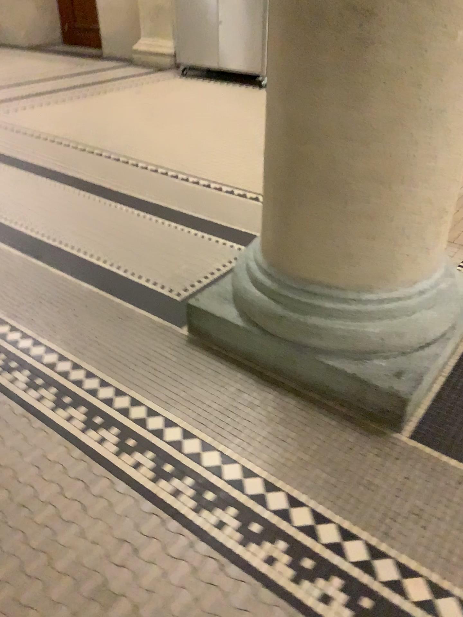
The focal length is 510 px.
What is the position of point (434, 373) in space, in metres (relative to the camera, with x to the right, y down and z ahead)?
(0.54, 0.19, 1.36)

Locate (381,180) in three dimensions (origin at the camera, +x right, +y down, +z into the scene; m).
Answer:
(0.35, -0.28, 1.19)

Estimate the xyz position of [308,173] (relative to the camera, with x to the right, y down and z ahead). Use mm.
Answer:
(188, -309, 1236)

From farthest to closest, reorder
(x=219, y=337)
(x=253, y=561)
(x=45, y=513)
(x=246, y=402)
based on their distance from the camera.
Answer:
(x=219, y=337) → (x=246, y=402) → (x=45, y=513) → (x=253, y=561)

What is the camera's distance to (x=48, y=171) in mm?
3043

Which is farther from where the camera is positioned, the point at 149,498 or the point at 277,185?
the point at 277,185

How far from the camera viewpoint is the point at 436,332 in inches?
54.1

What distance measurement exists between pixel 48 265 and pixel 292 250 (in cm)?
111

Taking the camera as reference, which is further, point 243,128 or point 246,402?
point 243,128

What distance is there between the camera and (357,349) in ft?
4.39

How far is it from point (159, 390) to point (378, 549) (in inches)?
26.7

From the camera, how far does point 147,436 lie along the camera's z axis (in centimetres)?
127

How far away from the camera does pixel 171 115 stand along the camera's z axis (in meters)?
4.17

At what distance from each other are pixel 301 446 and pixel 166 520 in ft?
1.21

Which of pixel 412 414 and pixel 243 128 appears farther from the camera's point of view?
pixel 243 128

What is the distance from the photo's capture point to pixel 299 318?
1377mm

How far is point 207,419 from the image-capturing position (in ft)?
4.34

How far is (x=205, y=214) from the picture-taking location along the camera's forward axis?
245 cm

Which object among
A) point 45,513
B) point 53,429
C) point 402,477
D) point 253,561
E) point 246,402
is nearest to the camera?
point 253,561

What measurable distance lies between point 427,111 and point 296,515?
0.91 metres

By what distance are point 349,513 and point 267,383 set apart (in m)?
0.45

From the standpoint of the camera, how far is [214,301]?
1.60 metres

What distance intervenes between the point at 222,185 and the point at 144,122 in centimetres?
153
